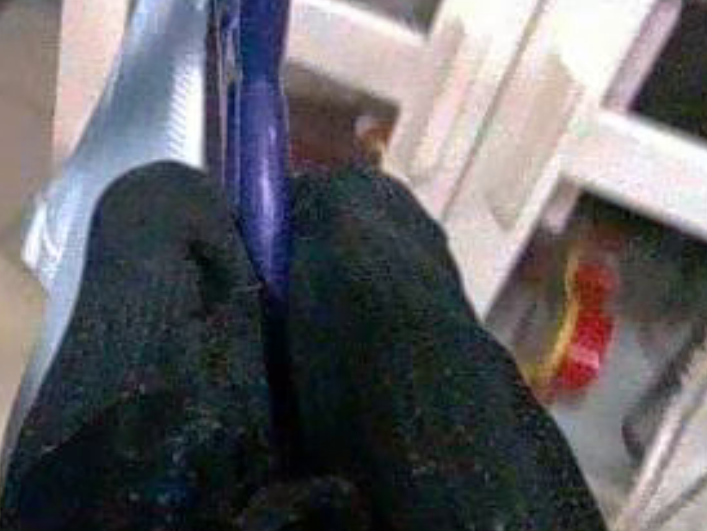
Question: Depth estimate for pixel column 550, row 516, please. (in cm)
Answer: 6.3 cm.

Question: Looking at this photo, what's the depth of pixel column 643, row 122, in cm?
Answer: 72.2 cm.

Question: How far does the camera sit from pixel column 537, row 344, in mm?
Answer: 939 mm.

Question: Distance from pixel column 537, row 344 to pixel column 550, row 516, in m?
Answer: 0.889 m.

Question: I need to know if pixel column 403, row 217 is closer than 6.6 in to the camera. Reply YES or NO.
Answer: YES.

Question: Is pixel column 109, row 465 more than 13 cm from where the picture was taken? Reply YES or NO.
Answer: NO.

